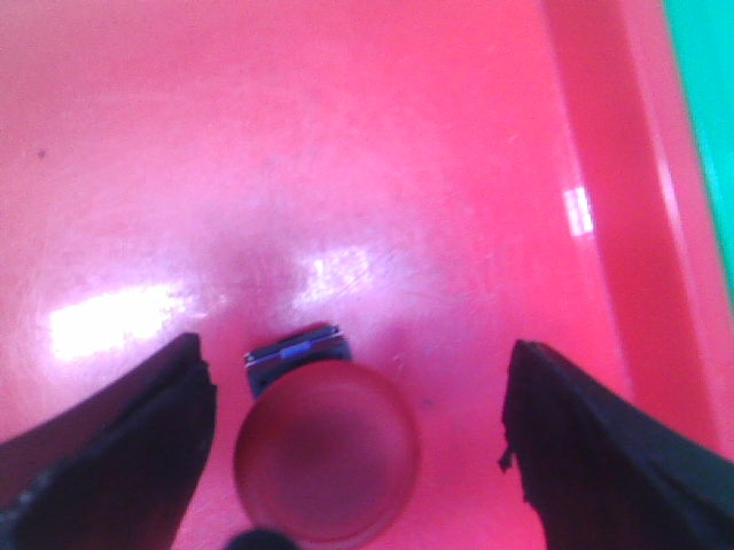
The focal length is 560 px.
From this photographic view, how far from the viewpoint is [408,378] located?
19.0 centimetres

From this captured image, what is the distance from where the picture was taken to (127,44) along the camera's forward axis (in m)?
0.18

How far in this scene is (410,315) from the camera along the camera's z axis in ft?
0.63

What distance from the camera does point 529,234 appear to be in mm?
200

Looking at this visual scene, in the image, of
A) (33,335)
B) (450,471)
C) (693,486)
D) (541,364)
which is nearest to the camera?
(693,486)

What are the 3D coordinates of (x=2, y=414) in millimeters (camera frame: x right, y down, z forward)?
(-106, 48, 164)

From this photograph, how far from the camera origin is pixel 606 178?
19.5 centimetres

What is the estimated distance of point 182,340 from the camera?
109 millimetres

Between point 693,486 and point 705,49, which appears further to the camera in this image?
point 705,49

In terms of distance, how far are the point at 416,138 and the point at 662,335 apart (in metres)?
0.10

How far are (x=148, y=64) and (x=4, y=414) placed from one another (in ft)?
0.37

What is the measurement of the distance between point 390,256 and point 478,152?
0.05m

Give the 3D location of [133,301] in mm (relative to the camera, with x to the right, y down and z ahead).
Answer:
(-72, 16, 174)

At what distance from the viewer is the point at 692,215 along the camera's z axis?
177 mm

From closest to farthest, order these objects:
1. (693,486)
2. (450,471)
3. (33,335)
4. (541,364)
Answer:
(693,486) → (541,364) → (33,335) → (450,471)

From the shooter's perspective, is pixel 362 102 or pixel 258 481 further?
pixel 362 102

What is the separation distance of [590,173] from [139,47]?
15.7 cm

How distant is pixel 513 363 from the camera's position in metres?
0.12

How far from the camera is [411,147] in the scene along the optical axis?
19.4cm

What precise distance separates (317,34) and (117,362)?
0.12 m

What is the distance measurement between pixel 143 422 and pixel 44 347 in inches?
4.11

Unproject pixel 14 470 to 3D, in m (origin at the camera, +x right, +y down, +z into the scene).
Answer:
(-0.042, 0.026, 0.067)

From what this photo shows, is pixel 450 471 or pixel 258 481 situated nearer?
pixel 258 481
